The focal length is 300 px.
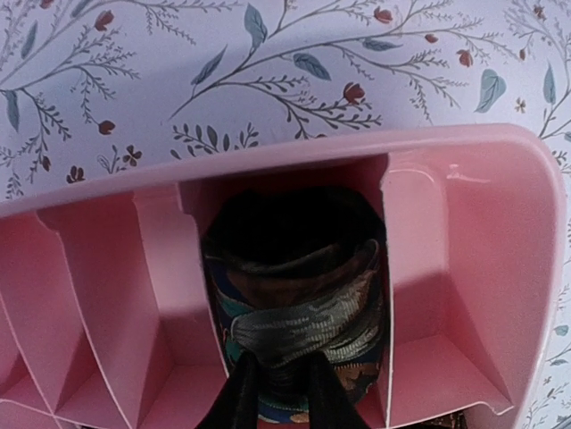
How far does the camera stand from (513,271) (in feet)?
0.32

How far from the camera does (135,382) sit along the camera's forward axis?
0.408 feet

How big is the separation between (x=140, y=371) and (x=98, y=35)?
203mm

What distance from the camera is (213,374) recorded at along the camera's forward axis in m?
0.16

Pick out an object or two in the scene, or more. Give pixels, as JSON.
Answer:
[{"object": "dark patterned rolled tie", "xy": [294, 314]}]

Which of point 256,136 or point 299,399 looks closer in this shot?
point 299,399

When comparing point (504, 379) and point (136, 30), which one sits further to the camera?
point (136, 30)

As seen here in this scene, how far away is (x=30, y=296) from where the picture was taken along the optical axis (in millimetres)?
122

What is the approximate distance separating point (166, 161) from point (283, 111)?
2.74 inches

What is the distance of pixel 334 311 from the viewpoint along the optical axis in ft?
0.27

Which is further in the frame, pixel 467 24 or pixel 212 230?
pixel 467 24

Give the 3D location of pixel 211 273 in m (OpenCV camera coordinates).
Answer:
(-0.022, 0.020, 0.090)

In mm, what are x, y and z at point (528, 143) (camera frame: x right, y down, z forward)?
(75, -20, 70)

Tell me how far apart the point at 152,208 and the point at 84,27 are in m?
0.14

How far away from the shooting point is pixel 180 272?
0.17 m

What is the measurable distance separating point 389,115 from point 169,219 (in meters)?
0.13

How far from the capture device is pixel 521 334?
9.0cm

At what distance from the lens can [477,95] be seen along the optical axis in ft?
0.48
